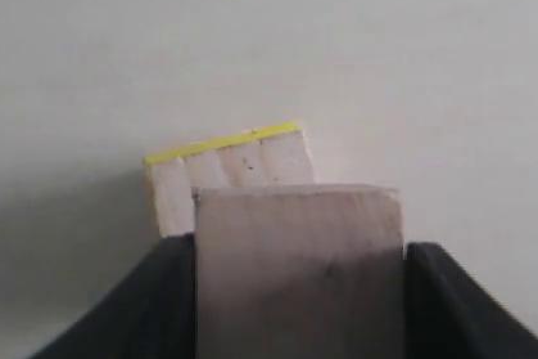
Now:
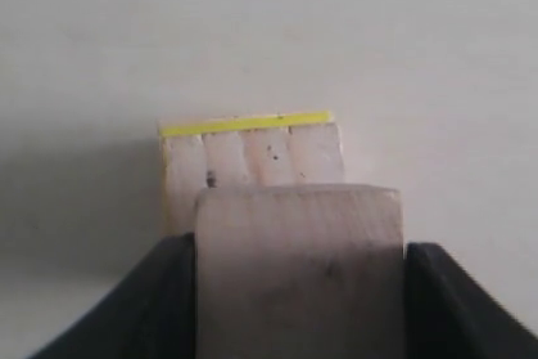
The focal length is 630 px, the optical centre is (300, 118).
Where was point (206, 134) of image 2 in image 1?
[186, 156]
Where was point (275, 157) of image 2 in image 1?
[250, 168]
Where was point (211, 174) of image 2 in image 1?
[195, 190]
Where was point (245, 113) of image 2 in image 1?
[220, 134]
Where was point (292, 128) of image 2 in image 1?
[262, 140]
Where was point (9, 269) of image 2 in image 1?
[13, 312]
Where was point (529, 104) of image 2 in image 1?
[482, 91]
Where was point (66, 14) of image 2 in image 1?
[37, 63]
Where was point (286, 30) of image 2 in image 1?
[249, 51]
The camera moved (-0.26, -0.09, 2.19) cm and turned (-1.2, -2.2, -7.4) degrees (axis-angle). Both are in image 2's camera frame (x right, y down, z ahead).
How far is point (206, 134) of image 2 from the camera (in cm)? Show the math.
In image 1: (186, 156)
Lens distortion: small
With the camera's turn undone = (186, 156) rotated by (1.2, 2.2, 7.4) degrees = (208, 129)
Parallax in y = 129 − 134 = -5 px, too small to triangulate
Estimated depth ≈ 17.4 cm
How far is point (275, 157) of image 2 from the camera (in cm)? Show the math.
In image 1: (250, 168)
Lens distortion: small
With the camera's turn undone = (250, 168) rotated by (1.2, 2.2, 7.4) degrees = (269, 149)
Parallax in y = 149 − 157 = -8 px, too small to triangulate
Estimated depth ≈ 17.2 cm
